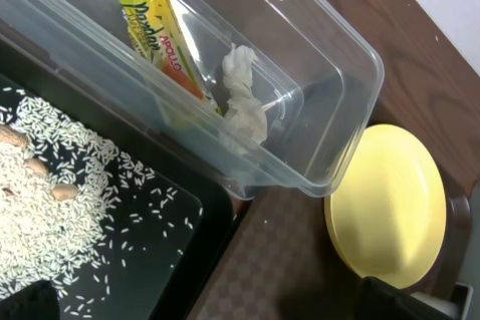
Would the gripper still be short of the yellow plate located at (x=385, y=206) after advancing 400 millimeters in the direction it points?
No.
Find the left/right offset of the yellow plate located at (x=385, y=206) relative to the tips of the gripper.
215 millimeters right.
